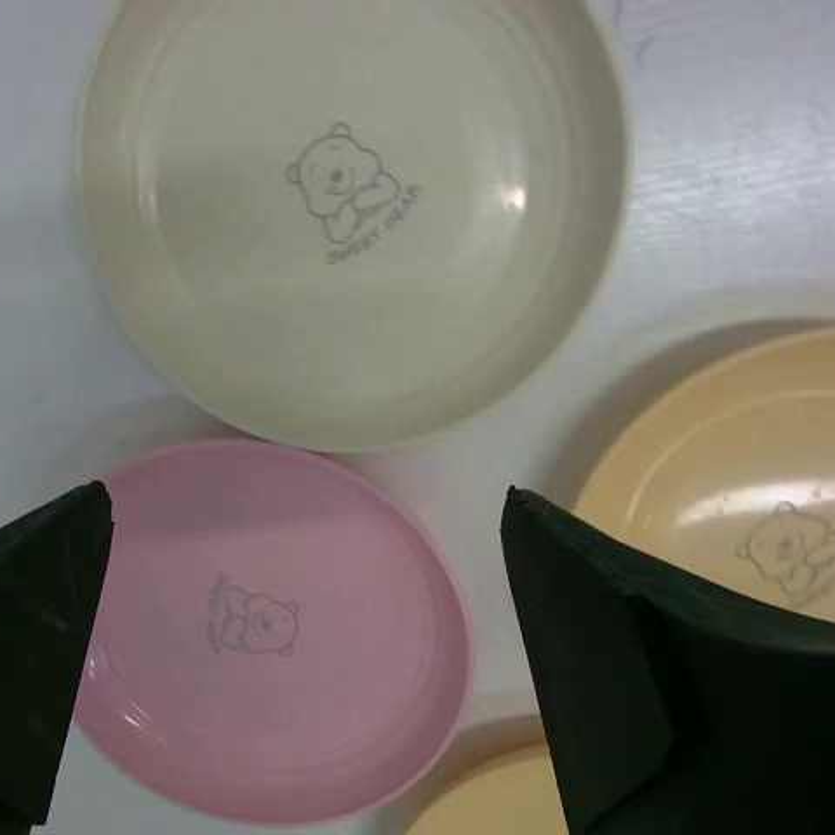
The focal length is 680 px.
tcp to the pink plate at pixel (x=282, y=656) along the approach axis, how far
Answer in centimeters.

4.0 centimeters

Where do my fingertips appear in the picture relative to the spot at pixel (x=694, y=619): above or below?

Above

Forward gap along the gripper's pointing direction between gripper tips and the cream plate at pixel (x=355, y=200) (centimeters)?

14.9 centimeters

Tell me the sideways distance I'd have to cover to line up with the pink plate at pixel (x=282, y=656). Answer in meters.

Left 0.020 meters

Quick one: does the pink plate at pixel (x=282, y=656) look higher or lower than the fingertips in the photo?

Lower

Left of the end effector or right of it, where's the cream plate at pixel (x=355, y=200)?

Right

